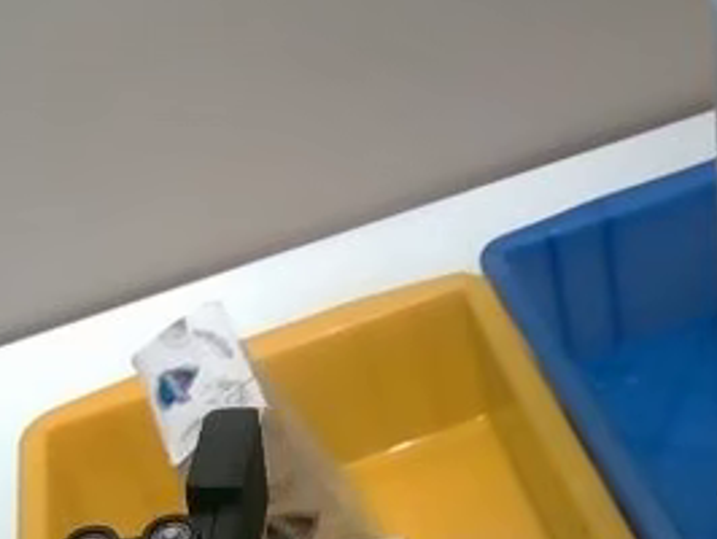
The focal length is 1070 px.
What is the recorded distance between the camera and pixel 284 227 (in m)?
0.519

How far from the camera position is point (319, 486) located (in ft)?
1.114

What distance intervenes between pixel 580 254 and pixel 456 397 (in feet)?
0.252

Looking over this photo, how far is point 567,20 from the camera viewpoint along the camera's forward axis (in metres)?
0.486

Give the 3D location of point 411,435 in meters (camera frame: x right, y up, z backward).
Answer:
(0.022, -0.067, -0.428)

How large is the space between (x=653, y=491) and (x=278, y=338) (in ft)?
0.516

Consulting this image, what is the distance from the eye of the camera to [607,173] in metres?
0.515

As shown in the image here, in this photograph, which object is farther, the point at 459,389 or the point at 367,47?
the point at 367,47

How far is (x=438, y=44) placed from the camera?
479 mm

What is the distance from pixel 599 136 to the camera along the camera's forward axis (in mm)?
526

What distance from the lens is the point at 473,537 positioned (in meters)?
0.386

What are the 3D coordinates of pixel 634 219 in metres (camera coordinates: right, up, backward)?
(0.103, 0.019, -0.390)

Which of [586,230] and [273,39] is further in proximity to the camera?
[273,39]

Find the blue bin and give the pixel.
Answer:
(648, 435)

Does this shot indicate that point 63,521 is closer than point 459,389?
Yes

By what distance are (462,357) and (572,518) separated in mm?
104

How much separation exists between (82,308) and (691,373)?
28.4 cm

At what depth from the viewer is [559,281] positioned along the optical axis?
1.312 ft
